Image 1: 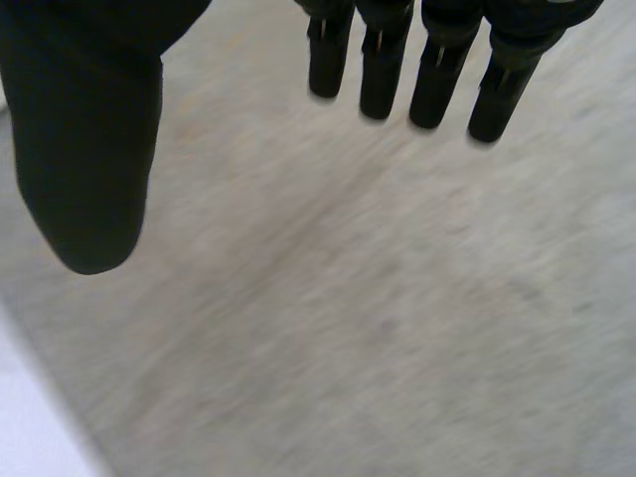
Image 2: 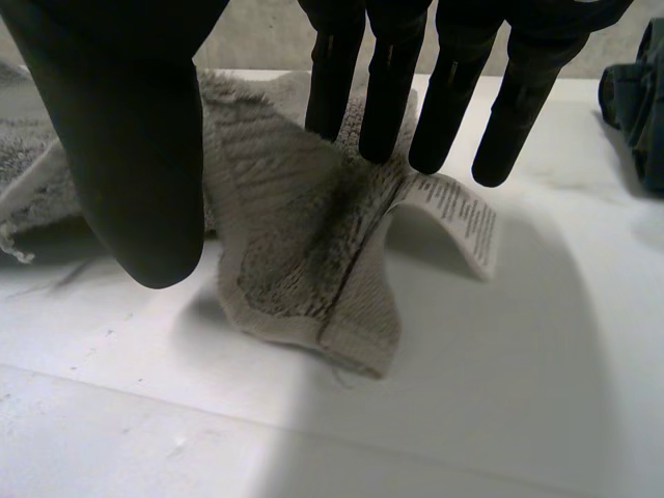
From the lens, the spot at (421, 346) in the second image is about 18.3cm away.
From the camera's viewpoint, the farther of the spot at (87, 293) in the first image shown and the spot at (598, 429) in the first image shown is the spot at (87, 293) in the first image shown.
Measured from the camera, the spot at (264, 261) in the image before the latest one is 56.9cm away.
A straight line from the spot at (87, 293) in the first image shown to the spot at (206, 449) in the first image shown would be 28.9cm long.
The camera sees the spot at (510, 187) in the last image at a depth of 27.9cm.
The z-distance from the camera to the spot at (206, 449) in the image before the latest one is 49.6cm.
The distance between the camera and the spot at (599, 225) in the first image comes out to 53.1cm.
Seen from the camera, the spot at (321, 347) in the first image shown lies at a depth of 52.2cm.
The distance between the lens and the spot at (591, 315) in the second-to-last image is 49.5cm.
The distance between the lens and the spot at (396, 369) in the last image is 17.5cm.
